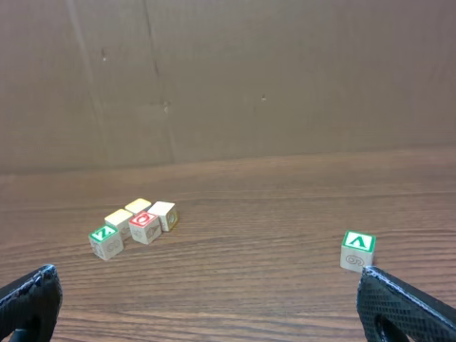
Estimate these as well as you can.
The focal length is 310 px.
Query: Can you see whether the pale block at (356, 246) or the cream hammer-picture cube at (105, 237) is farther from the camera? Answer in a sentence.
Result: Of the pale block at (356, 246) and the cream hammer-picture cube at (105, 237), the more distant from the viewpoint is the cream hammer-picture cube.
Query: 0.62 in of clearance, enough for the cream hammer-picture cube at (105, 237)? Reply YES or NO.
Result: NO.
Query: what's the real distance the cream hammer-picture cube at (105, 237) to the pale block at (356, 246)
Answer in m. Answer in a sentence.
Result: Measured in 3D, the distance from the cream hammer-picture cube at (105, 237) to the pale block at (356, 246) is 0.293 m.
